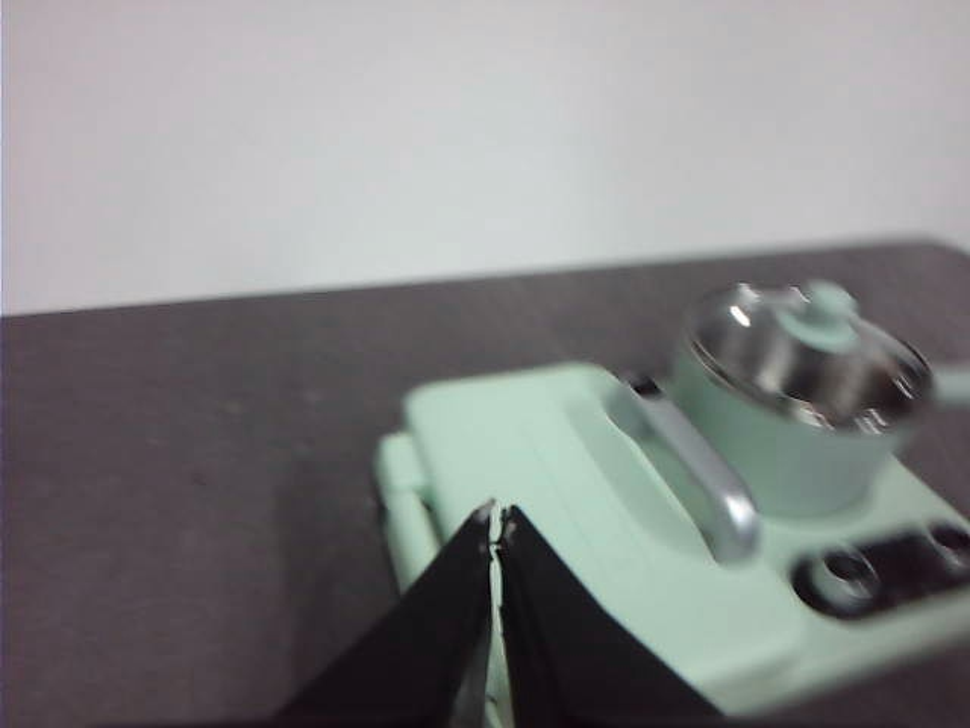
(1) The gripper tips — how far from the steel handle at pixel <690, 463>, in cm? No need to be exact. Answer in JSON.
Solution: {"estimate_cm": 29}
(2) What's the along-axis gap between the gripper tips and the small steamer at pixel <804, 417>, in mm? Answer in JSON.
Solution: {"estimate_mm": 264}
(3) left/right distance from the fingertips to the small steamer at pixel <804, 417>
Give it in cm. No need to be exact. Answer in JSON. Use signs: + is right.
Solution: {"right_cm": 18}
